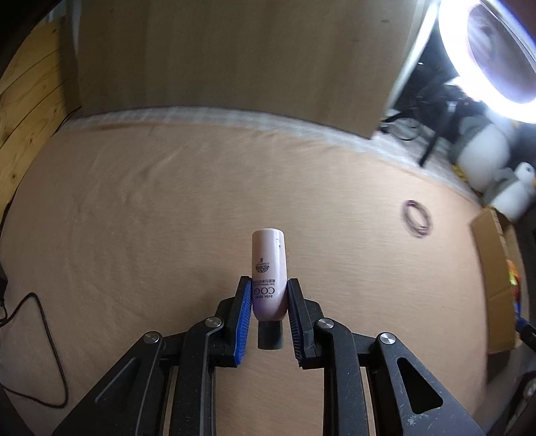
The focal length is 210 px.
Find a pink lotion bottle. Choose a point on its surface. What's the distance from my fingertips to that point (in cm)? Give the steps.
Where the fingertips would meet: at (268, 281), depth ~ 13.1 cm
Pink lotion bottle: at (269, 268), depth ~ 11.3 cm
Forward = object depth - fingertip depth = 11.3 - 13.1 = -1.8 cm
Right of the fingertips ~ 0.1 cm
Down from the fingertips ~ -1.2 cm
Distance = sqrt(forward**2 + right**2 + down**2) = sqrt((-1.8)**2 + 0.1**2 + (-1.2)**2) = 2.2 cm
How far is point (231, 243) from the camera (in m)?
0.17
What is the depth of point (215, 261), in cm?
15.8
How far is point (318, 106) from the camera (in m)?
0.26
